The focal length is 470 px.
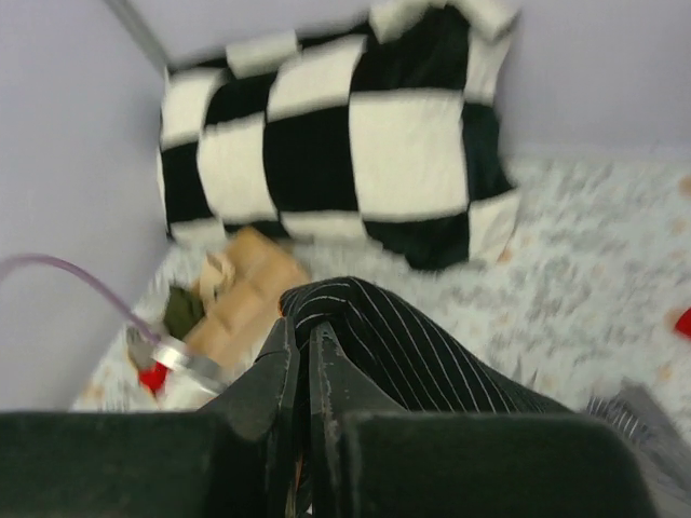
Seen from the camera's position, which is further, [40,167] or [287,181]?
[40,167]

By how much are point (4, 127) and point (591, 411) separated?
90.5 cm

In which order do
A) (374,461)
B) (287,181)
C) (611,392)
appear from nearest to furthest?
(374,461), (611,392), (287,181)

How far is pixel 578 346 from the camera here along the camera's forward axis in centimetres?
58.1

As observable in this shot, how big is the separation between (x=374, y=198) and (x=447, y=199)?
0.309 ft

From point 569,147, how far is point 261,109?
46.7cm

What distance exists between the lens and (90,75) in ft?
2.615

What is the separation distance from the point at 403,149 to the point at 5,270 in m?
0.663

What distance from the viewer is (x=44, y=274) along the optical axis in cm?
77.8

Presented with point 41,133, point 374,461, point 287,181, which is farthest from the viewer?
point 41,133

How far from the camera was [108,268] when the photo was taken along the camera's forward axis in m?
0.886

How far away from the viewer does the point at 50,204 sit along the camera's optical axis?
0.770 meters

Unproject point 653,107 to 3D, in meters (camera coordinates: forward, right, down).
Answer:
(0.636, 0.398, -0.197)

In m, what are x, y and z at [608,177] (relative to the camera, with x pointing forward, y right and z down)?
(0.694, 0.372, -0.116)

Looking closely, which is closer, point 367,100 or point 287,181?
point 367,100

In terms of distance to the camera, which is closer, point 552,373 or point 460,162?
point 552,373

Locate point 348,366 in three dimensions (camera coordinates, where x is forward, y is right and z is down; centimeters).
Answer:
(9.8, 0.0, 2.3)

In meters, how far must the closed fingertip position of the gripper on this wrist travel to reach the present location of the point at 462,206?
0.505

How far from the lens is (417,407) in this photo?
0.524 feet

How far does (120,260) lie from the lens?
909 millimetres

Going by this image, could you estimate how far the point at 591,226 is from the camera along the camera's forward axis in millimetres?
662

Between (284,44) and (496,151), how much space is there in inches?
15.10

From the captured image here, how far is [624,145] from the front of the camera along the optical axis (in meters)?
0.695

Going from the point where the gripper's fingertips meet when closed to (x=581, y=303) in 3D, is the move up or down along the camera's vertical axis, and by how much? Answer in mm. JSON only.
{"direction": "down", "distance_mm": 36}

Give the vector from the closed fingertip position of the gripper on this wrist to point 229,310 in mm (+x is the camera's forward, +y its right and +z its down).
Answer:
(622, -183, 66)

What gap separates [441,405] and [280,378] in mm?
89

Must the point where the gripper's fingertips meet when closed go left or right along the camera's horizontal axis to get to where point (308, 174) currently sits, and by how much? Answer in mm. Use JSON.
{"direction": "left", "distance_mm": 41}
